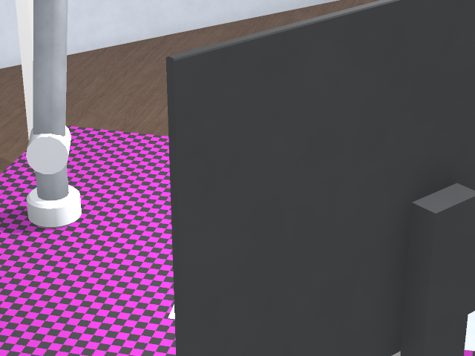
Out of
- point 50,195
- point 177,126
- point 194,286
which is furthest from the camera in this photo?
point 50,195

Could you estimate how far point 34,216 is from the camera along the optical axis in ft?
4.607

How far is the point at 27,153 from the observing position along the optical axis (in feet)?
4.467

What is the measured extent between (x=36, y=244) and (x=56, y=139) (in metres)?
0.137

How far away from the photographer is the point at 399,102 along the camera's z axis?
80.8 centimetres

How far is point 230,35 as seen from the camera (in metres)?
4.104

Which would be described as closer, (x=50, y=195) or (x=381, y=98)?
(x=381, y=98)

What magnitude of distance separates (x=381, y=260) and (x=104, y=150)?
838 millimetres

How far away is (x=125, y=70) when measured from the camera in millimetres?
3767

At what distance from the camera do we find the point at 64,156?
1.367 m

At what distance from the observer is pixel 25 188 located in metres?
1.516

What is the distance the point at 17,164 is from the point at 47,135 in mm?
247

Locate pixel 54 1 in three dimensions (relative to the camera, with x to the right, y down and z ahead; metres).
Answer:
(-0.219, -0.211, 1.289)

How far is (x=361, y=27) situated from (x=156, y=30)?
11.101 ft

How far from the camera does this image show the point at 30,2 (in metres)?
2.724

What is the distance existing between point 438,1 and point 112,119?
262.7cm

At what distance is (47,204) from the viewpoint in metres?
1.393

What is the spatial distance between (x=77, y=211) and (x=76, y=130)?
0.307 metres

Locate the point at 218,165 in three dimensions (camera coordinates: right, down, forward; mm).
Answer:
(-12, -9, 708)

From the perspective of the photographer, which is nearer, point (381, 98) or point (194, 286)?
point (194, 286)

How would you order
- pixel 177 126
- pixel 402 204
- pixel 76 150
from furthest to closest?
pixel 76 150 → pixel 402 204 → pixel 177 126

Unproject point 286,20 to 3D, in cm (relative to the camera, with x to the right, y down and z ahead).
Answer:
(19.6, -62.7, 427.8)

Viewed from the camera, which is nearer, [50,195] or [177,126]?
[177,126]
